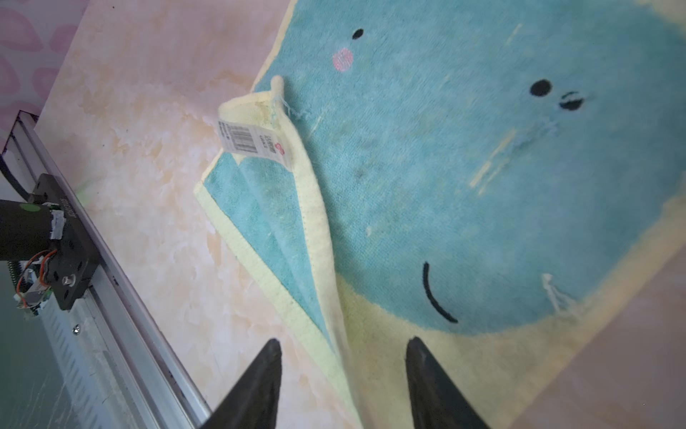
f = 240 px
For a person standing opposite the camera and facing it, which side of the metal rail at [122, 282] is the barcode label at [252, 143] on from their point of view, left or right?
left
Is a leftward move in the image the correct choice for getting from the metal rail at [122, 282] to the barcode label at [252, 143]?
no
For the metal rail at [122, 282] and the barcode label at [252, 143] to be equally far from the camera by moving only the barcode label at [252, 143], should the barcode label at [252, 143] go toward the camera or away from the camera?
away from the camera
